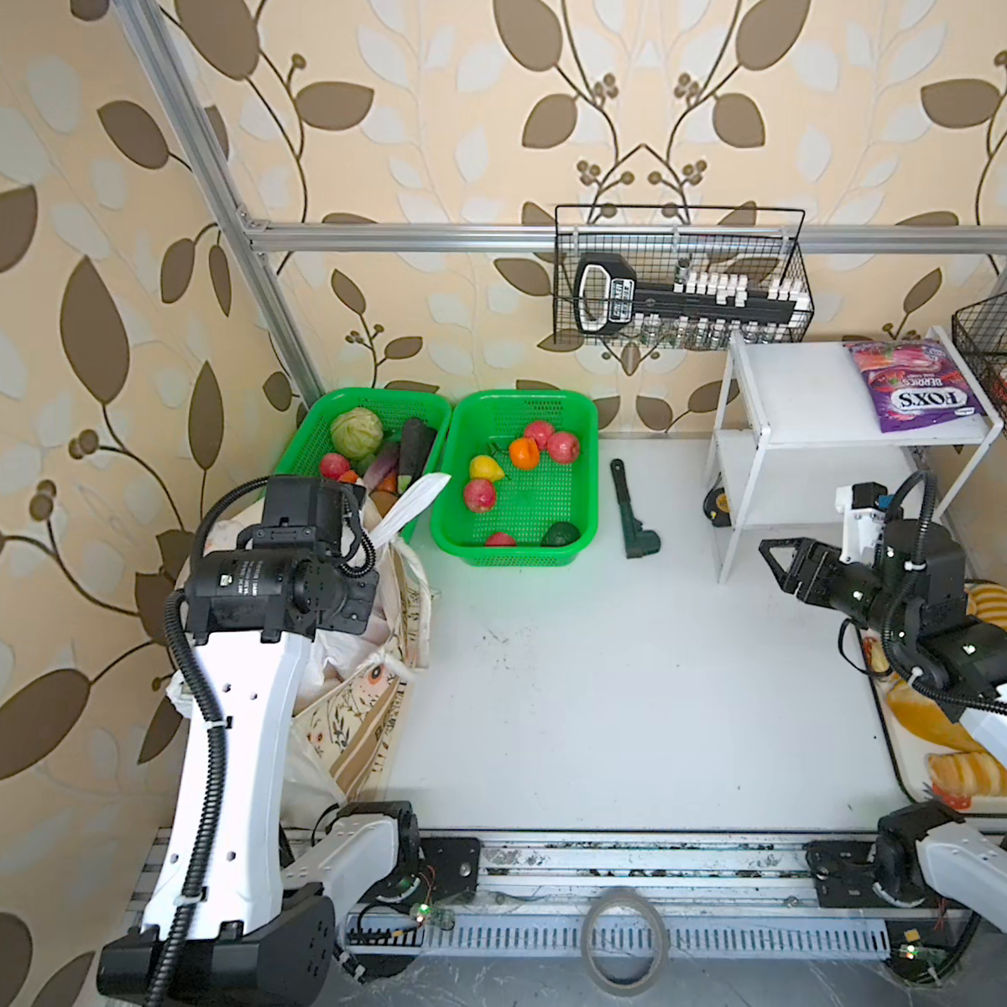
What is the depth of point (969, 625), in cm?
57.9
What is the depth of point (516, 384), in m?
1.166
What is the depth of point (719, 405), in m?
0.977
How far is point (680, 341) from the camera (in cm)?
89.4
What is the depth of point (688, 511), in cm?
109.6
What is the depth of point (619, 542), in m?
1.067
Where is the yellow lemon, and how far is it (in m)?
(482, 467), 1.110 m
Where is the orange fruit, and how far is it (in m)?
(525, 455), 1.136 m
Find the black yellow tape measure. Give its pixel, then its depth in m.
(715, 506), 1.080 m
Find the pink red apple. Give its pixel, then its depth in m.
(564, 447), 1.130 m
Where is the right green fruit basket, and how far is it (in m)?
(517, 472), 1.163 m
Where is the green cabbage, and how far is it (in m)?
(357, 432), 1.119 m
